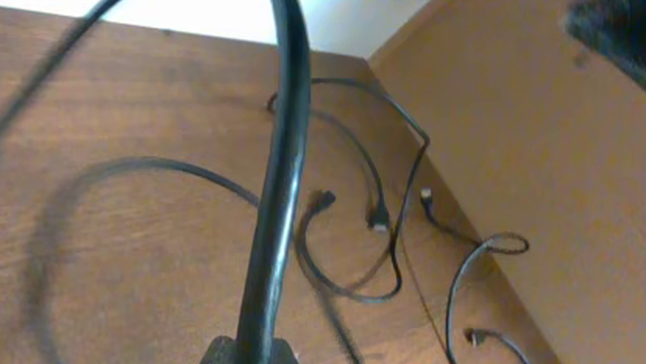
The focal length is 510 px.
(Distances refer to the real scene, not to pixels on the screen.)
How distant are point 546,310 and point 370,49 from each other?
1.637 ft

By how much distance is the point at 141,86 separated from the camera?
1.603ft

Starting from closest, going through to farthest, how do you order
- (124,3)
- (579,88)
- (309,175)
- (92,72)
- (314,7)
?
(92,72) → (124,3) → (309,175) → (314,7) → (579,88)

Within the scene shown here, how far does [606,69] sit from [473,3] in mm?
215

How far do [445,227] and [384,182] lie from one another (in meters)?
0.125

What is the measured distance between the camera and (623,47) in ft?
0.863

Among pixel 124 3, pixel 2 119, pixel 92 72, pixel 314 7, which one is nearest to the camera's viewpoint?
pixel 2 119

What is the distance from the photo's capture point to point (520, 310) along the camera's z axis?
0.786 m

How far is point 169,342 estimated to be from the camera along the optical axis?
1.189 feet

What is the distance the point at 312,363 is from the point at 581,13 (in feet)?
1.099

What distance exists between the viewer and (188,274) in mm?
407

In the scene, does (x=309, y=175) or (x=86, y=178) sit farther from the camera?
(x=309, y=175)

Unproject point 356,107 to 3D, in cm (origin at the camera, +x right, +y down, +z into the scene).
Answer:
(4.9, -11.5, 79.2)

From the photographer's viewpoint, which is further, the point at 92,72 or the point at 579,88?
the point at 579,88

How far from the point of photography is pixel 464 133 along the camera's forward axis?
0.852m

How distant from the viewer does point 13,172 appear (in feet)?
1.135

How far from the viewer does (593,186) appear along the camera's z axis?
0.754 metres

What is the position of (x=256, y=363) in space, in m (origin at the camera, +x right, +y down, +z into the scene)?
(-0.010, 0.028, 0.078)

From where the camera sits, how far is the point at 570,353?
0.782 metres

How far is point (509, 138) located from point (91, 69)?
0.615 meters

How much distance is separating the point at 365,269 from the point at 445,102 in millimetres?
396

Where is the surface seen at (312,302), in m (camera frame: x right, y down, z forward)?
(-0.011, 0.116, 0.491)

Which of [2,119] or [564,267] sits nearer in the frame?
[2,119]
